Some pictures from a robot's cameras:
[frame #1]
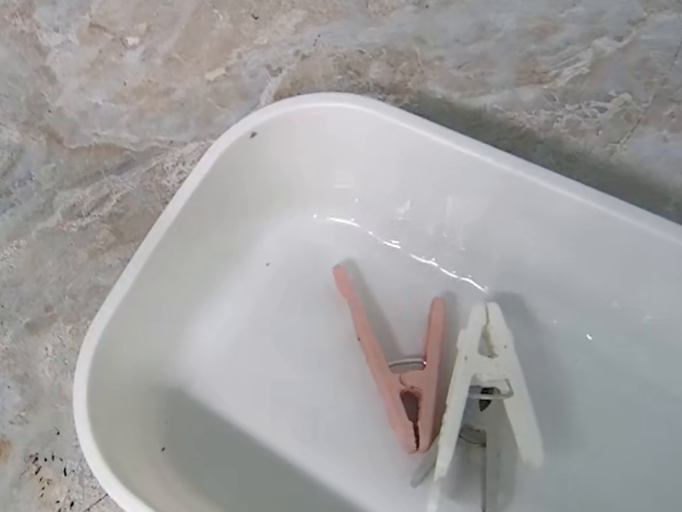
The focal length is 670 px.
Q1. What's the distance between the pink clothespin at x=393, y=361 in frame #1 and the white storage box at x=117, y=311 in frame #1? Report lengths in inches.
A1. roughly 4.6 inches

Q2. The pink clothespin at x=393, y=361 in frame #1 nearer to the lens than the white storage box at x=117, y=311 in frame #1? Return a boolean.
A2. false

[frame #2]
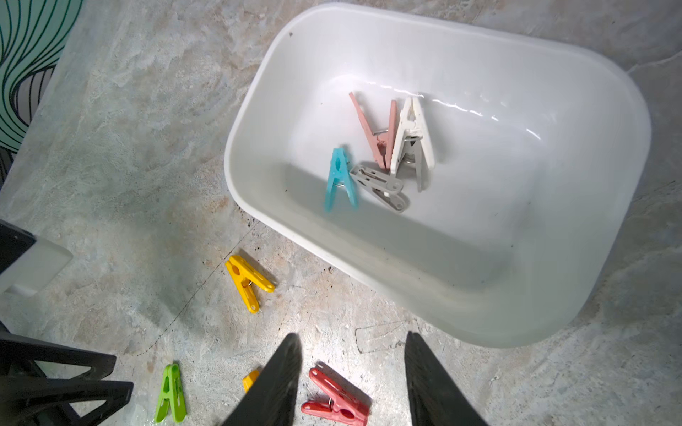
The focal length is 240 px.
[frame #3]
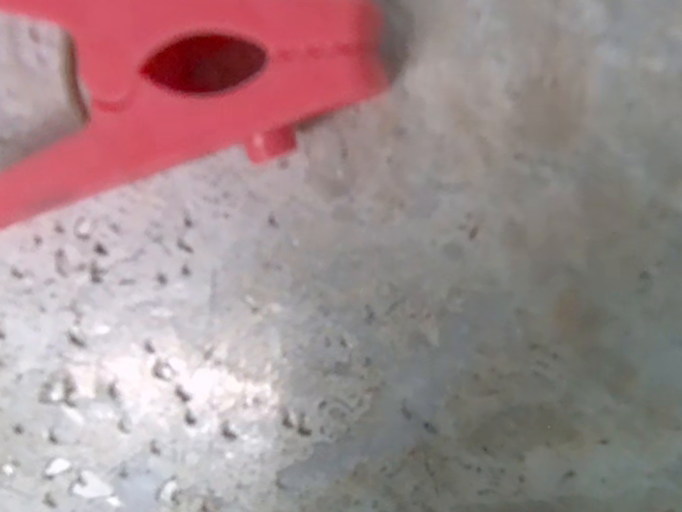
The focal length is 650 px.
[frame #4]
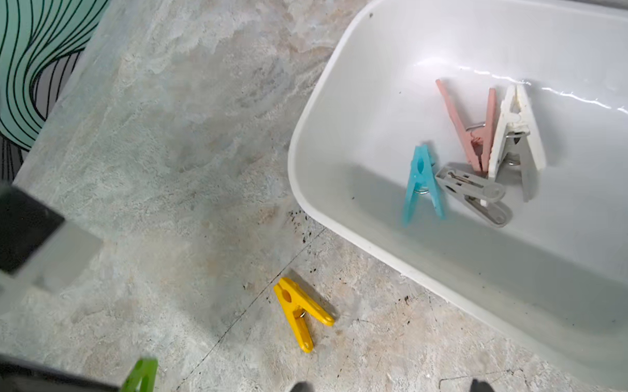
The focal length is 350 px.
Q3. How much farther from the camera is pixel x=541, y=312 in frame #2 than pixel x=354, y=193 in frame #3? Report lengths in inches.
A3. 2.0 inches

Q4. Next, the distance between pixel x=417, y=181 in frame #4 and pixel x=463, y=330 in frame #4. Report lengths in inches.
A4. roughly 3.9 inches

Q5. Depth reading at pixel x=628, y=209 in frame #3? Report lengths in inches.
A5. roughly 2.8 inches

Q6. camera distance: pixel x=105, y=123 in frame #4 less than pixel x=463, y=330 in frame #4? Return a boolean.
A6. false

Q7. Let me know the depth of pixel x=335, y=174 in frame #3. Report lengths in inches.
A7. roughly 3.0 inches

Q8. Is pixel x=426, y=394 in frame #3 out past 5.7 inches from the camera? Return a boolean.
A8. false

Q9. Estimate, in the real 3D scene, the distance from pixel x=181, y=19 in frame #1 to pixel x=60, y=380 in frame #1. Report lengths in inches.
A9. roughly 7.7 inches

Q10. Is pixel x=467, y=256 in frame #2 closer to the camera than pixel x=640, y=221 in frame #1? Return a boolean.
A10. true

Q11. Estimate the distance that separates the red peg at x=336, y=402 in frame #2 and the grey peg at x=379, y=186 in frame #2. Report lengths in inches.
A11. roughly 6.6 inches

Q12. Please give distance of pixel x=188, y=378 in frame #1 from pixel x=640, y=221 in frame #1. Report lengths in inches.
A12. roughly 6.6 inches

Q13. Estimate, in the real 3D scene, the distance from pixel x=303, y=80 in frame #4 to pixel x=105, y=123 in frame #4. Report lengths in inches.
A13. roughly 11.1 inches

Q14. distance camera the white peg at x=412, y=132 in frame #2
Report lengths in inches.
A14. roughly 7.9 inches

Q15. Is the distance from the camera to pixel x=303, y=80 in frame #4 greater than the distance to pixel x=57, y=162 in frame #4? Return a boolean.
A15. false

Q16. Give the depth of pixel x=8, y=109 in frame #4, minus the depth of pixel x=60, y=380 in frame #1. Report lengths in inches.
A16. 12.1 inches

